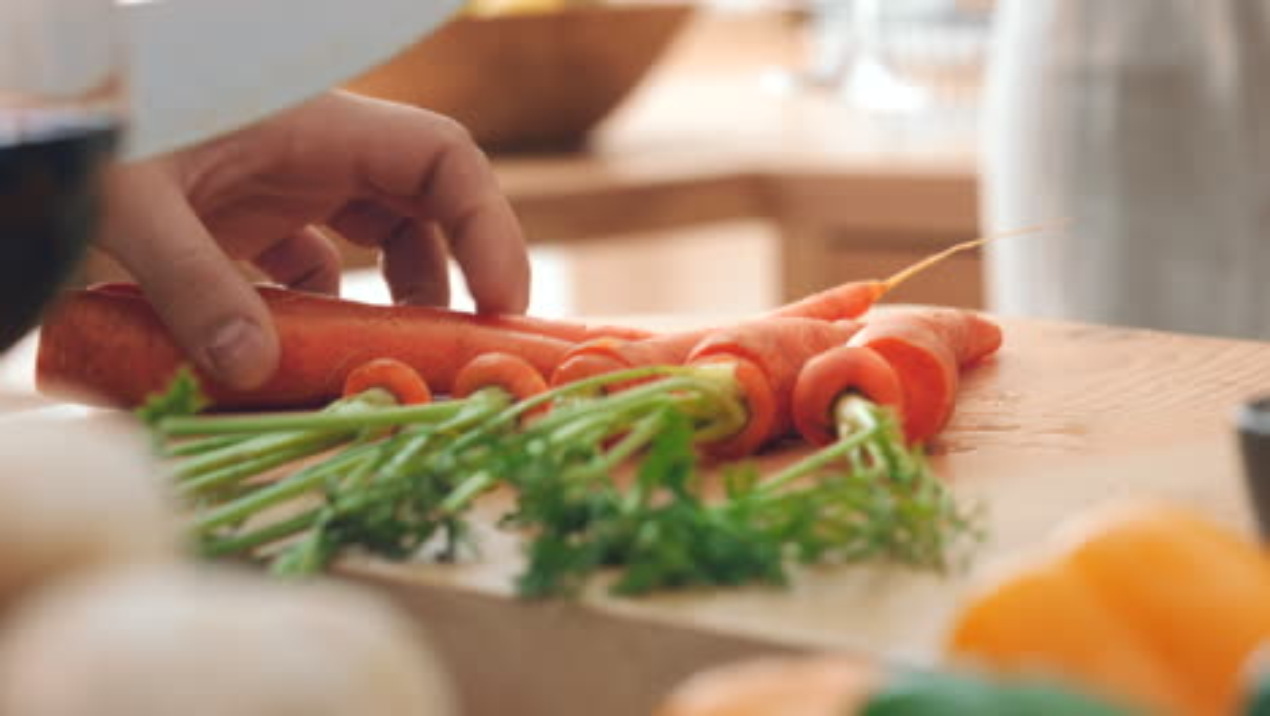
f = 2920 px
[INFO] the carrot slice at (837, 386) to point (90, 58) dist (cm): 29.5
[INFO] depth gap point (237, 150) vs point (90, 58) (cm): 39.0
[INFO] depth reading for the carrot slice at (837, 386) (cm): 86.4
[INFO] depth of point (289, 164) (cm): 103.9
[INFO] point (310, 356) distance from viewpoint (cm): 96.1
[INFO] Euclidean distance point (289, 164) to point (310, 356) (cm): 10.5
